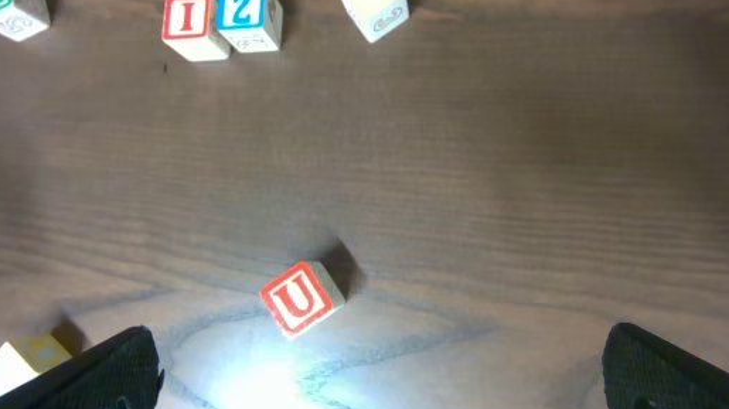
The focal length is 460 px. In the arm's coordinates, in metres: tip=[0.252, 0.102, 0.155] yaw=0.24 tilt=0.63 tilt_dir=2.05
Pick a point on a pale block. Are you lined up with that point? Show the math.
Pale block: at (251, 16)
Going straight down, the gripper lands at: (424, 308)
Offset right in the picture ≈ -0.096 m
Offset up in the picture ≈ 0.166 m
Picture right, in the arm's axes = (cos(yaw), sin(yaw)) = (cos(0.24), sin(0.24)) = (0.971, 0.238)
Picture up, in the arm's axes = (-sin(yaw), cos(yaw)) = (-0.238, 0.971)
Move = offset right × picture right + offset up × picture up = -0.096 × (0.971, 0.238) + 0.166 × (-0.238, 0.971) = (-0.133, 0.138) m
New position = tip + move = (0.252, 0.102) + (-0.133, 0.138) = (0.119, 0.240) m
Distance to move = √((-0.133)² + 0.138²) = 0.192 m
Lined up (within 0.02 m)? 0.192 ≥ 0.02, so no
